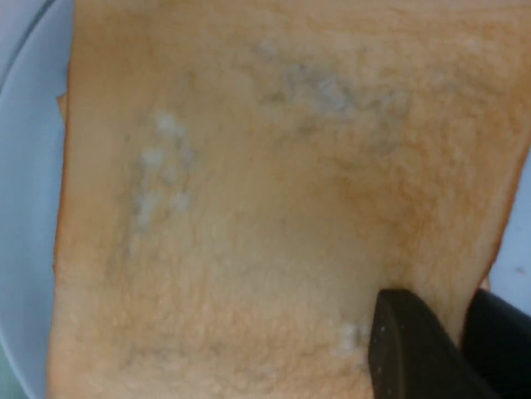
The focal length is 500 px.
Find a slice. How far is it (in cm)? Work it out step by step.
Location: (268, 194)
Edge pixels: (61, 199), (513, 199)
Apparent span = 513 - 61 = 452 px
Actual span: about 9.6 cm
Distance from the camera = focal length * actual span / apparent span = 500 * 9.6 / 452 = 10.6 cm
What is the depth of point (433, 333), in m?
0.099
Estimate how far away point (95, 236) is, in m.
0.114
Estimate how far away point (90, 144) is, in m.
0.111
